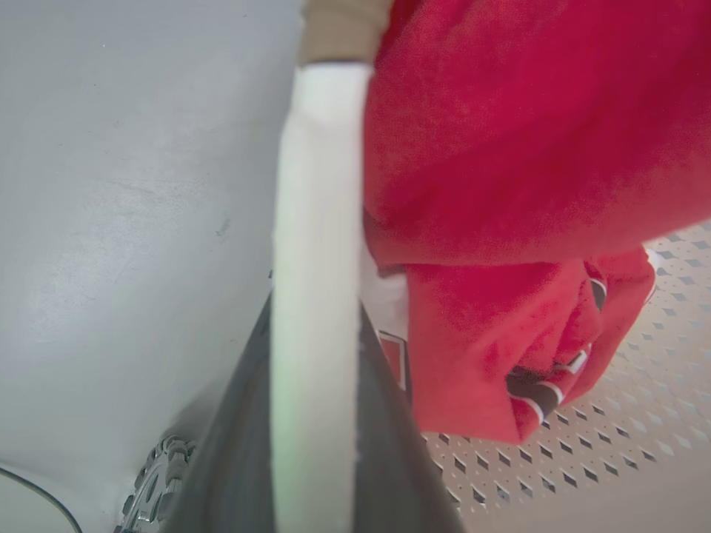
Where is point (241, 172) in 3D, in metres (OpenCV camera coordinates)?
(-0.100, -0.083, 0.309)

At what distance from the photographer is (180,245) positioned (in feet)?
1.05

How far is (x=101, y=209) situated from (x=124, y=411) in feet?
0.73

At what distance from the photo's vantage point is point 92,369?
1.129ft

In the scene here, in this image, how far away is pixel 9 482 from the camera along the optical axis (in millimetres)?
382

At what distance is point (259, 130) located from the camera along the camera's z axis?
0.30m

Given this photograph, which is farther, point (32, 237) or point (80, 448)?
point (80, 448)

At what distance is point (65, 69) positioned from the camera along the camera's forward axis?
9.96 inches

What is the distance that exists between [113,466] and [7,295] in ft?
0.72

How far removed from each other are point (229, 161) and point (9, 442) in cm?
39.6

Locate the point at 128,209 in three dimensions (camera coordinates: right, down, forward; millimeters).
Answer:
(-198, -50, 298)

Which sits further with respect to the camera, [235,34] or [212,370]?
[212,370]

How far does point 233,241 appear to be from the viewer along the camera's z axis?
0.33 metres

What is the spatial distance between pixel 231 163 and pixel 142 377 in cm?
24.1

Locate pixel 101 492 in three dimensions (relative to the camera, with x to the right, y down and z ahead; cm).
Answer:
(-27.4, 24.7, 36.6)

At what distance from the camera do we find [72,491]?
379mm

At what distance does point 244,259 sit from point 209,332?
0.09 metres

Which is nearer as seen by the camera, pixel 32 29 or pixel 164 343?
pixel 32 29

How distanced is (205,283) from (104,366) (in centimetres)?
13.9

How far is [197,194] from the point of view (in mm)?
308

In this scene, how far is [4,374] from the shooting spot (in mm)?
325
